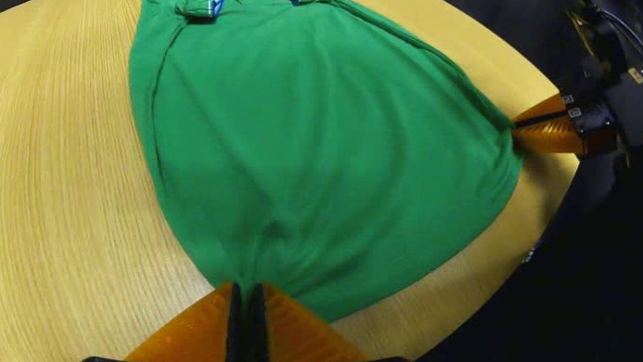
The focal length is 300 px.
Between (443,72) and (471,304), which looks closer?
(471,304)

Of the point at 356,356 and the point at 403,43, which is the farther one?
the point at 403,43

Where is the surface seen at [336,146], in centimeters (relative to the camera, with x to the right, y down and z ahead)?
(1.0, -2.6, 19.8)

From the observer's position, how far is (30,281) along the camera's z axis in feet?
0.32

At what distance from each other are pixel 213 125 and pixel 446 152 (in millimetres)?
179

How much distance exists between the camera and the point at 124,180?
0.15 m

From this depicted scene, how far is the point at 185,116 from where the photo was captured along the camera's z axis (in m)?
0.18

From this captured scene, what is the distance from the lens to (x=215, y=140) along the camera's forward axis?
17.8 centimetres

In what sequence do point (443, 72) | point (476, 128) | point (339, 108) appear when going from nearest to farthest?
point (339, 108)
point (476, 128)
point (443, 72)

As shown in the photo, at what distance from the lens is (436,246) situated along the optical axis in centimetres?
17.9

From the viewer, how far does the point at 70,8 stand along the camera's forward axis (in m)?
0.25

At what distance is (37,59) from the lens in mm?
181

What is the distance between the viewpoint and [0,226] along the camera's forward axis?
101mm

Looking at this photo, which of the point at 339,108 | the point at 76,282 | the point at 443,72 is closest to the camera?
the point at 76,282

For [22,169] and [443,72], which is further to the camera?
[443,72]

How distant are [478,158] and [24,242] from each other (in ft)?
1.12

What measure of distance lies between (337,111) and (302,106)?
26 mm

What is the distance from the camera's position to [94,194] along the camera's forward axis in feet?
0.45

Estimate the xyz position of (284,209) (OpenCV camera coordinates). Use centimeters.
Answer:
(-2.0, 1.8, 16.4)

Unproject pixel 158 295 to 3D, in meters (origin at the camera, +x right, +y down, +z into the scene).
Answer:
(-0.079, 0.068, 0.123)

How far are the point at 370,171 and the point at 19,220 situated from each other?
0.23 metres

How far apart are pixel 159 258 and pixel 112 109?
0.13 metres
